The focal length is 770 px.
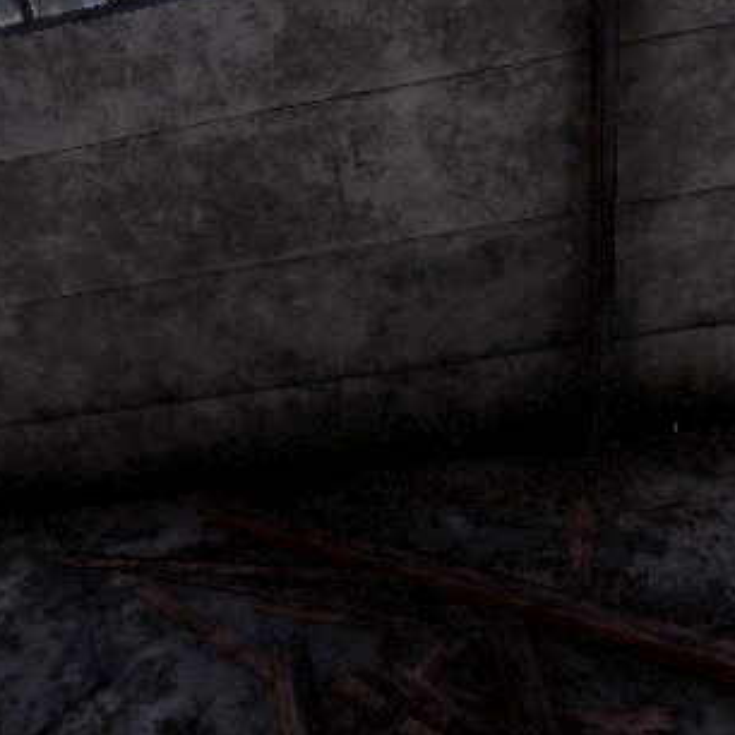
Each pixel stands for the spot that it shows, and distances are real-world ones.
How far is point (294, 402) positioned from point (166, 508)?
1.84 metres

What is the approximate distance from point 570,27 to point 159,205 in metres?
3.64

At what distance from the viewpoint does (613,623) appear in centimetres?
608

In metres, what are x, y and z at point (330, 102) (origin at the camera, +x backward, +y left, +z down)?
(-6.29, 0.34, -2.20)

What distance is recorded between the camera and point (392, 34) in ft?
20.0

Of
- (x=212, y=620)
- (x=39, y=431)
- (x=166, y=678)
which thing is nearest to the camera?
(x=166, y=678)

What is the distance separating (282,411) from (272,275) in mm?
1510

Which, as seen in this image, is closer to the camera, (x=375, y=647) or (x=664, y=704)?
(x=664, y=704)

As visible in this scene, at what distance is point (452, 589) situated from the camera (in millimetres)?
6575

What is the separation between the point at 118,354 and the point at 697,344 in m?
5.52

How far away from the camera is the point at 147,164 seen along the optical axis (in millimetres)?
6386

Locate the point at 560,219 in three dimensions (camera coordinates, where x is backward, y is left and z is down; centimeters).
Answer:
(-701, -163, -131)

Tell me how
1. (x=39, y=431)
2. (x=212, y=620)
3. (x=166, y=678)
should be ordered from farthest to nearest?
(x=39, y=431)
(x=212, y=620)
(x=166, y=678)

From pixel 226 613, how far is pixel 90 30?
199 inches

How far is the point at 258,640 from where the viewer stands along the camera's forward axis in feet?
21.2

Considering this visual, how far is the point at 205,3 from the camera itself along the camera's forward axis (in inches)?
229

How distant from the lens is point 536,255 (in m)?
7.16

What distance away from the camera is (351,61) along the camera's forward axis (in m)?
6.15

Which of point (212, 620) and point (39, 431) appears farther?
point (39, 431)

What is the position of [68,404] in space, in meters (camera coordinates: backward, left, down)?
(-7.52, 3.08, 0.38)

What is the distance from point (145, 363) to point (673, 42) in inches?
209

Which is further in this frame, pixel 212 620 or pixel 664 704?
pixel 212 620

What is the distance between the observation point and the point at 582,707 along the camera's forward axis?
5764mm
